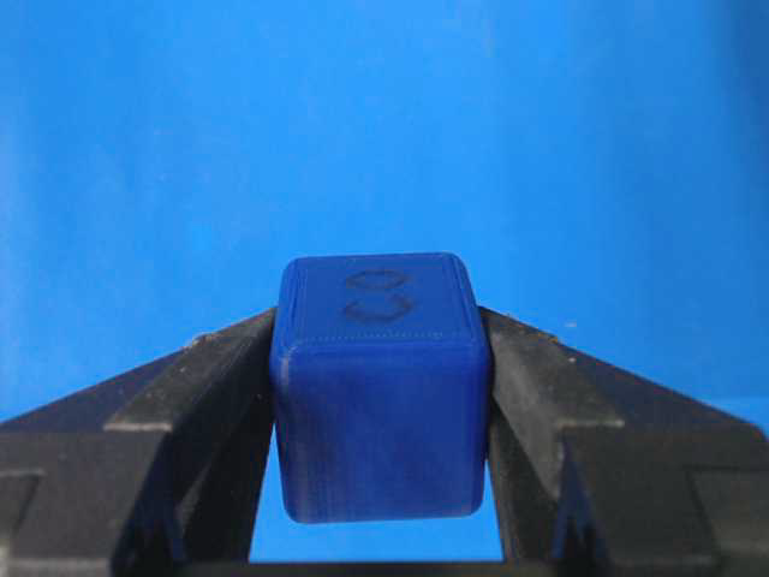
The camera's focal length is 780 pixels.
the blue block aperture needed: 3 cm
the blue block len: 5 cm
